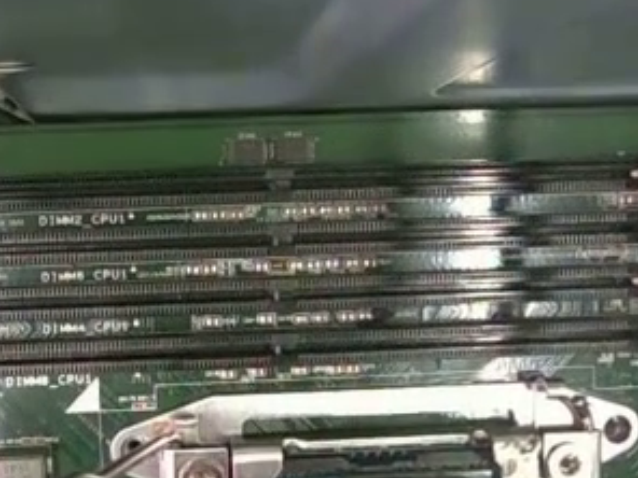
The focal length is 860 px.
Pixel <548, 89> lies at roughly 16.8 centimetres from the camera.
The depth at pixel <151, 119> is 16.1 centimetres.
The picture puts pixel <160, 451> at a depth of 16.1 centimetres.
